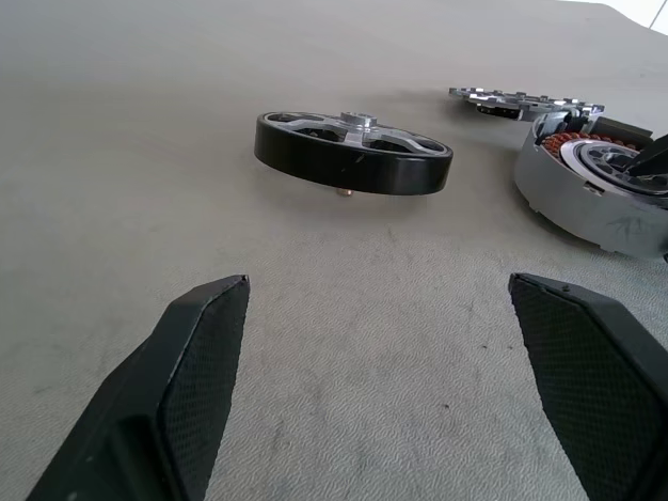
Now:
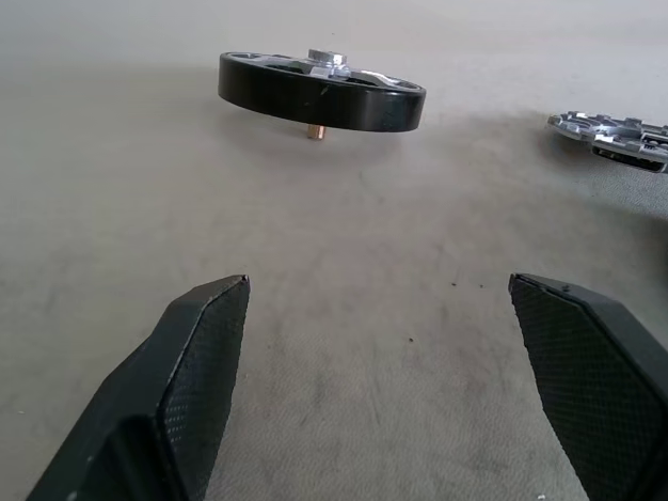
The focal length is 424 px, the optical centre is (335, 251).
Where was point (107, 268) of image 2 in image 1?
hidden
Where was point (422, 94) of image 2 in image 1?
[449, 157]
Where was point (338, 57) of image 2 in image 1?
[369, 120]
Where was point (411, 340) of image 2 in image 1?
[443, 406]
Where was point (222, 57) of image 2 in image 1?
[259, 120]
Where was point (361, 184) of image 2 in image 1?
[389, 241]
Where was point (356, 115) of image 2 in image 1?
[387, 181]
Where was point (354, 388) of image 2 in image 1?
[391, 457]
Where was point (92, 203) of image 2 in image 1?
[137, 263]
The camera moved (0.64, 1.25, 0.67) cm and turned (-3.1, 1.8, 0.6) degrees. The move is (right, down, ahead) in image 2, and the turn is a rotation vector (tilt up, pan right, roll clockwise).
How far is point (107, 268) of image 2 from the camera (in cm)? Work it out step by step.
Same point in image 1: hidden, so can't triangulate
Estimated depth ≈ 11.5 cm
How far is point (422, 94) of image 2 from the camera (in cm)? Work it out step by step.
Same point in image 1: (449, 157)
Lens distortion: small
Without the rotation = (449, 157) rotated by (3.1, -1.8, -0.6) degrees = (435, 132)
Shift in y = 132 − 94 = 38 px
Pixels from centre = 132 − 251 = -119 px
Depth = (focal length × move down − pixels from centre × move ahead) / shift = (424 × 1.25 − (-119) × 0.67) / 38 = (530 − (-79.73)) / 38 = 609.73 / 38 = 16.0 cm
